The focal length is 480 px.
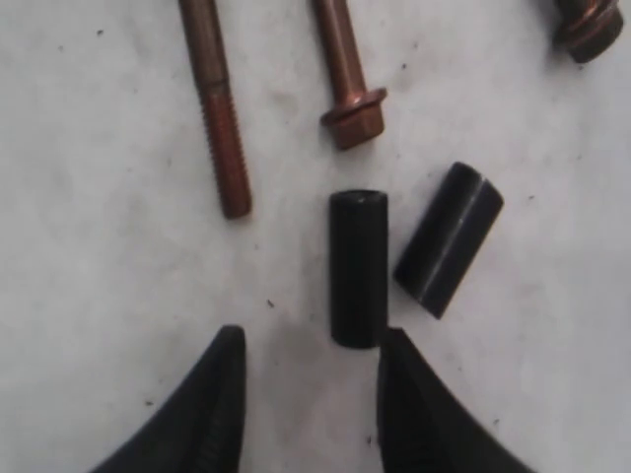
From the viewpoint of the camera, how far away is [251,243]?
0.136 metres

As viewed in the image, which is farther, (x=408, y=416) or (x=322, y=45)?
(x=322, y=45)

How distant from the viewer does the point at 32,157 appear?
0.406 ft

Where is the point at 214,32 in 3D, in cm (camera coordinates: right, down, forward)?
(-2.7, -4.5, 12.0)

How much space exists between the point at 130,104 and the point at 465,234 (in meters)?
0.094

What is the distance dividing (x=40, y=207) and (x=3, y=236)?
1.2 centimetres

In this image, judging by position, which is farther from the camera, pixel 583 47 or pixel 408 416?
pixel 583 47

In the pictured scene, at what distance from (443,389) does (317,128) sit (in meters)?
0.073

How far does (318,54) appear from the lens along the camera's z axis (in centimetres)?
13.0

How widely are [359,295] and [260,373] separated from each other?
39mm

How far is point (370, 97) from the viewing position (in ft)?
0.413

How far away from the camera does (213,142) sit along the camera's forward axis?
0.124 m

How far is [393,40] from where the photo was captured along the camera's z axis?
0.435 ft

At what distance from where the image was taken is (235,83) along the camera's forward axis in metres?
0.128

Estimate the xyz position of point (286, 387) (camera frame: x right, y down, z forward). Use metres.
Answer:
(-0.011, 0.051, 0.145)

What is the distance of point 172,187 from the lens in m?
0.129

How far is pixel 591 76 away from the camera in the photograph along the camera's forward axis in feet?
0.469

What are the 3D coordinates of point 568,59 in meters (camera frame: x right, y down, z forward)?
(0.070, -0.044, 0.140)

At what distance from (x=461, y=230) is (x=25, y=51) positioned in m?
0.119

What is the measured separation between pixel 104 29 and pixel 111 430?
10.8 cm

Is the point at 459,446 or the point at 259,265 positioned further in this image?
the point at 259,265
